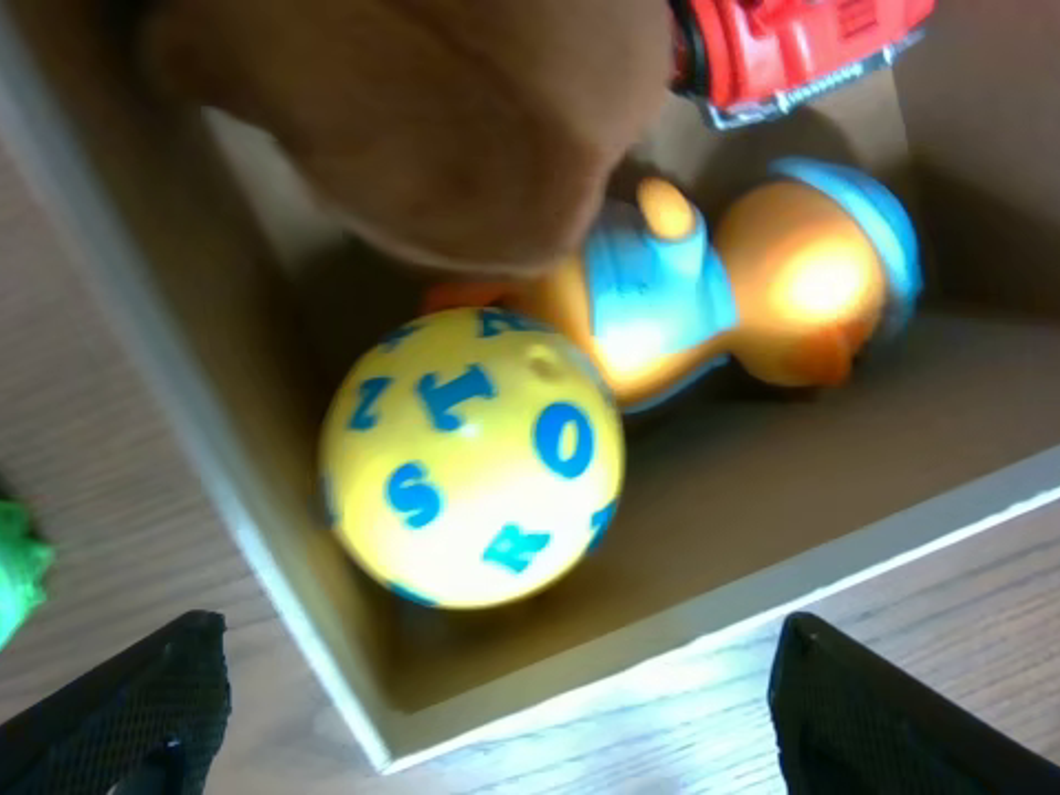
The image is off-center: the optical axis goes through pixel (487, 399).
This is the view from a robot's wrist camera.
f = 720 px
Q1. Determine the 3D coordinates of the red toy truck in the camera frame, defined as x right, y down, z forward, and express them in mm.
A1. (60, -75, 154)

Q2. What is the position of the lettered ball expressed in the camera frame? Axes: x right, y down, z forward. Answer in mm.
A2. (-3, 7, 136)

